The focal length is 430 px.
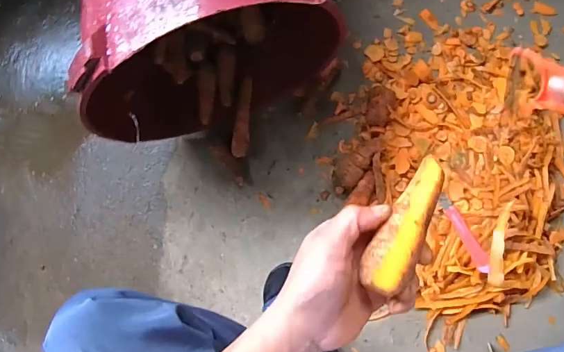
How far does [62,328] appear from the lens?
0.349 meters

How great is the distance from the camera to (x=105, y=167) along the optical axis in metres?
0.935

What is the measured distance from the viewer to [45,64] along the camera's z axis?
1012mm

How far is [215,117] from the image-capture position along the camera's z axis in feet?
2.750

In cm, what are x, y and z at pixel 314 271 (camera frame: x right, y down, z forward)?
(2.1, 6.7, 29.9)

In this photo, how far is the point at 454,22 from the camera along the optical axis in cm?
76.8

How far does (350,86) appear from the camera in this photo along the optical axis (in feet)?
2.647

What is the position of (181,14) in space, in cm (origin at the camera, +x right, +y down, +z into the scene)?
(-13.3, -19.4, 49.1)

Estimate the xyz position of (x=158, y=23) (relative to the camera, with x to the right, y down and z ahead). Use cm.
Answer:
(-16.3, -18.4, 49.7)

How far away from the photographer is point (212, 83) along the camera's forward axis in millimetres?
821

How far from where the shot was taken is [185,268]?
2.897 feet

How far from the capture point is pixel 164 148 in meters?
0.896
